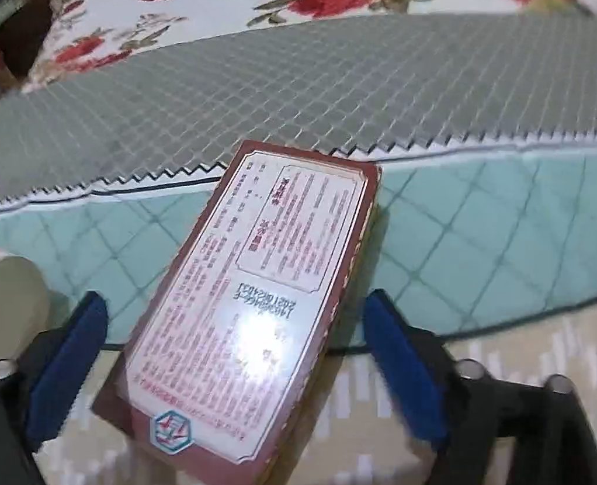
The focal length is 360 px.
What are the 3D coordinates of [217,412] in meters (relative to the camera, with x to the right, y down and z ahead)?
(-0.021, 0.049, 0.094)

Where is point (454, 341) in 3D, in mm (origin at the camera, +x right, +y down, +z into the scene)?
(57, 36, 119)

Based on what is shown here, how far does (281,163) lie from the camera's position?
0.446 ft

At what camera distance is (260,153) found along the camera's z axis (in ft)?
0.461

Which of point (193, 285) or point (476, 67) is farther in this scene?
point (476, 67)

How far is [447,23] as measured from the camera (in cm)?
22.6

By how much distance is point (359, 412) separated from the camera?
112 mm

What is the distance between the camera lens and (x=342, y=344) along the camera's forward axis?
0.125m

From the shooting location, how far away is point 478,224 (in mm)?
140

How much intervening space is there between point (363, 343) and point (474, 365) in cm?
5.1

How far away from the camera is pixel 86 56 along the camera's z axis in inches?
16.98

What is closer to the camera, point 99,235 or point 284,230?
point 284,230

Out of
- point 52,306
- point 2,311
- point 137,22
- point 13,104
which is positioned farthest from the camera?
point 137,22

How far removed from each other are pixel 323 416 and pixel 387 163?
112mm

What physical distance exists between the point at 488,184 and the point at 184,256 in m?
0.135

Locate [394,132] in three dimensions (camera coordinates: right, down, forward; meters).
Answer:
(0.050, -0.054, 0.172)

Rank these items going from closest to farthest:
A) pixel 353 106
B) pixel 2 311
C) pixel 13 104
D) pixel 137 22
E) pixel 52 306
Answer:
pixel 2 311 < pixel 52 306 < pixel 353 106 < pixel 13 104 < pixel 137 22

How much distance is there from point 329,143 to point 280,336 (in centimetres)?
10.6

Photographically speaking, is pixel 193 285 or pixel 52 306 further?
pixel 52 306

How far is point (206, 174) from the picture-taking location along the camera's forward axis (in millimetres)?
173

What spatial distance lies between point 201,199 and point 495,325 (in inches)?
5.49

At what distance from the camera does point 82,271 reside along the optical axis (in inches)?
5.90

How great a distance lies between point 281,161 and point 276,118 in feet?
0.209
